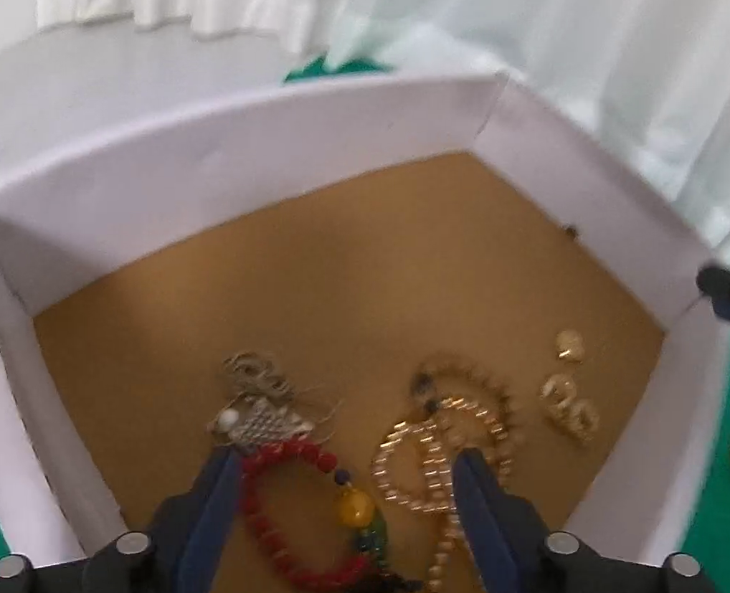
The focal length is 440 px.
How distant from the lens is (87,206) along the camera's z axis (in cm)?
20.1

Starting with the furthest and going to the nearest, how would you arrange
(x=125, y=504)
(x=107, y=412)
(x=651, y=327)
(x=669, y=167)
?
1. (x=669, y=167)
2. (x=651, y=327)
3. (x=107, y=412)
4. (x=125, y=504)

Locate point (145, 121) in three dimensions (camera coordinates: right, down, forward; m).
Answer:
(-0.114, -0.095, 0.200)

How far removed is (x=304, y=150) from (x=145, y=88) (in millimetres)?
293

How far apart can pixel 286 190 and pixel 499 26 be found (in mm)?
396

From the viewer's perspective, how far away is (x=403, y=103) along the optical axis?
33.5cm

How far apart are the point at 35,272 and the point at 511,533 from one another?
0.833 ft

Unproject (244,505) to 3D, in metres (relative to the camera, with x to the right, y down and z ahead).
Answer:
(-0.057, 0.097, 0.186)

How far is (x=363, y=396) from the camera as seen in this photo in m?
0.241

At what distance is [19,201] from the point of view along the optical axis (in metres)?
0.164

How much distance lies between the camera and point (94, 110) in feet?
1.273

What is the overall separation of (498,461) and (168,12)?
78.5cm

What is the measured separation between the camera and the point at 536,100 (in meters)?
0.390

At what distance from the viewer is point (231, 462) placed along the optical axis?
98mm

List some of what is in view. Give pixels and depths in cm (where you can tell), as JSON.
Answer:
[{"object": "red bead bracelet", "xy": [275, 513]}, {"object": "white box", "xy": [233, 154], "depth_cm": 25.7}, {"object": "gold pearl necklace", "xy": [441, 463]}]

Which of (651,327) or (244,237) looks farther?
(651,327)

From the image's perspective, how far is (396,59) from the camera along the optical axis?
56.7 centimetres

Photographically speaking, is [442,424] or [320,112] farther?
[320,112]
